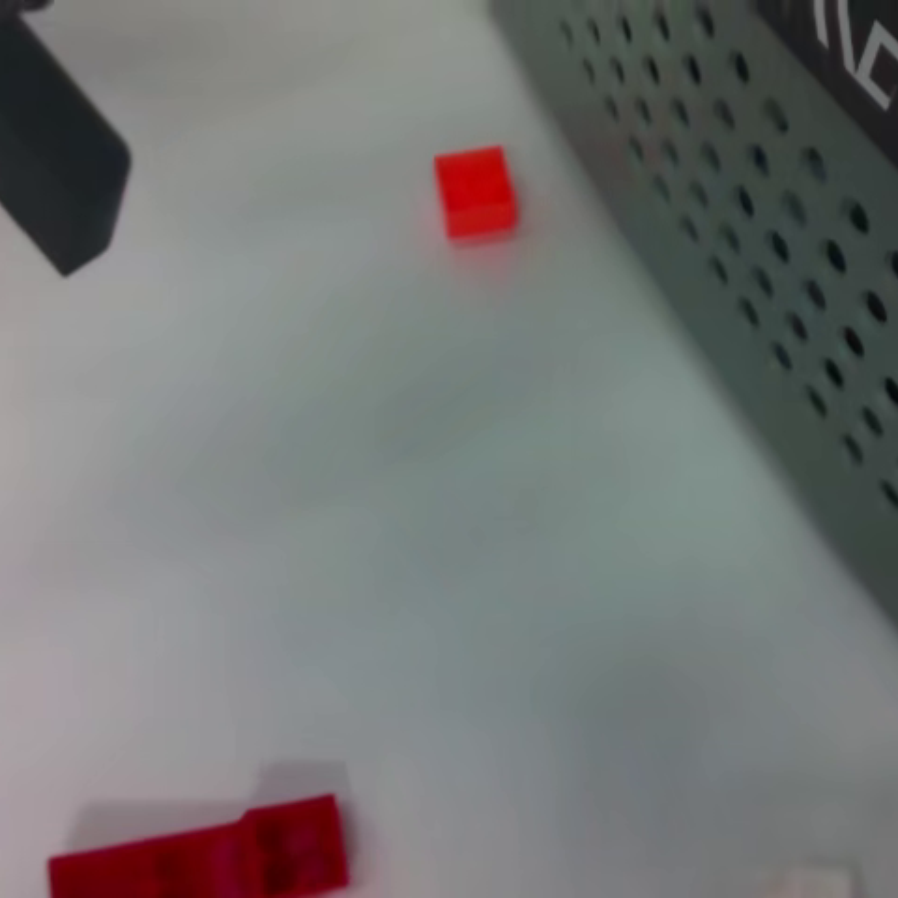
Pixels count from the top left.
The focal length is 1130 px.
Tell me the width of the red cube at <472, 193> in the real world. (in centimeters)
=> It's about 1.6 cm across.
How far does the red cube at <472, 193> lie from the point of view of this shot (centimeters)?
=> Maybe 24.5 cm.
